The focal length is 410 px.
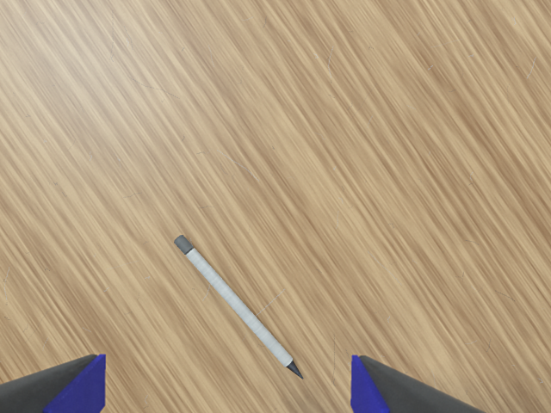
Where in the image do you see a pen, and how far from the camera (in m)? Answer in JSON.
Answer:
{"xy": [236, 304], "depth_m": 0.250}

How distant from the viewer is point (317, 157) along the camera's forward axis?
0.258 metres

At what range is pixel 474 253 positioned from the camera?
0.257 meters

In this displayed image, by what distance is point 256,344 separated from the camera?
0.257 meters

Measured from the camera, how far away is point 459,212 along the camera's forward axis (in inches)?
10.13

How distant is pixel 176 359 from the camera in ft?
0.843

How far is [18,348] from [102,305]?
60mm

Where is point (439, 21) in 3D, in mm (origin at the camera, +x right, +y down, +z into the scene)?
(105, -118, 259)

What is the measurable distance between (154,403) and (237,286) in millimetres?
90

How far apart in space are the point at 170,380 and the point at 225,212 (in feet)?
0.368

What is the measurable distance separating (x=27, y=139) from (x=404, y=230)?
0.247m

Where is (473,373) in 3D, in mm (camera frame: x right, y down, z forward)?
(125, 106, 256)

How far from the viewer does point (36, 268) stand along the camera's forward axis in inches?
10.16

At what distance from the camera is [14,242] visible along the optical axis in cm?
25.8

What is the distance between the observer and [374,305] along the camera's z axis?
25.7cm
